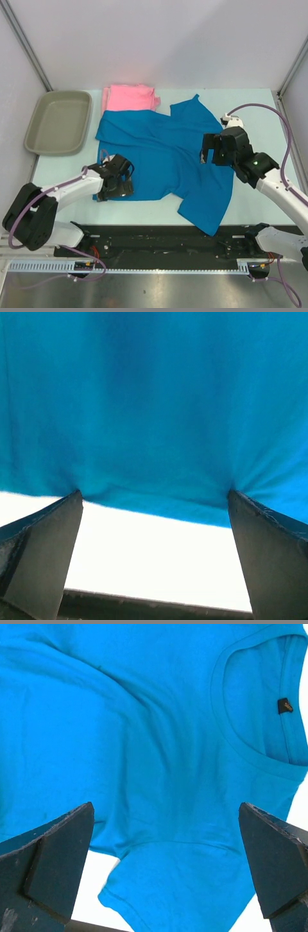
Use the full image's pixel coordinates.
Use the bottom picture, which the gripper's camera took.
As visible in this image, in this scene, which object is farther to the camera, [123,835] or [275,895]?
[123,835]

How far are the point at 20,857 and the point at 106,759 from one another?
0.901 ft

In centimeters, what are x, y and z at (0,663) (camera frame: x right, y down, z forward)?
(-23.2, -17.3, 39.0)

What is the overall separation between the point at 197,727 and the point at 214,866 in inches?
6.88

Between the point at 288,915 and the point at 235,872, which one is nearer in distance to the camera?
the point at 288,915

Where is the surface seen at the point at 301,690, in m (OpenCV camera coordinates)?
(0.174, -0.103, 0.284)

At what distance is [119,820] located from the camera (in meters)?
0.336

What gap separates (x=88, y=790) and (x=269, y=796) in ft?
0.777

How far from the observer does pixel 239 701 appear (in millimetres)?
300

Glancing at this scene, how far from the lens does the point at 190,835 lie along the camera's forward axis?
314 mm

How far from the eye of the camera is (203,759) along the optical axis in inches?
12.24

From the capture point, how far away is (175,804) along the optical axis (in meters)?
0.319

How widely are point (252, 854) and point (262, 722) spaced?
0.216m

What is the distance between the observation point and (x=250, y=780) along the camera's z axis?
29.5cm

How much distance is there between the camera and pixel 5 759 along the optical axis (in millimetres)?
393

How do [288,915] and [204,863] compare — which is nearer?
[288,915]

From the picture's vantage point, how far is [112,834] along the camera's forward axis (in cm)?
33.4
